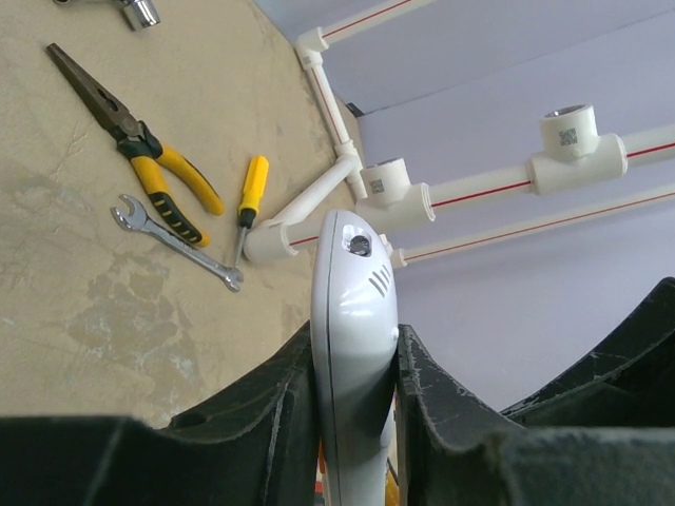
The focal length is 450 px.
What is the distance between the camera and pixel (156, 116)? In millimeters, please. approx. 383 millimeters
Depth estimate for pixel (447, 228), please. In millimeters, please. approx. 840 millimeters
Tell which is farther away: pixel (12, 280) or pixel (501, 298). pixel (501, 298)
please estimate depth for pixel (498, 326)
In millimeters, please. approx. 796 millimeters
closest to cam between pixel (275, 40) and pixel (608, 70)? pixel (275, 40)
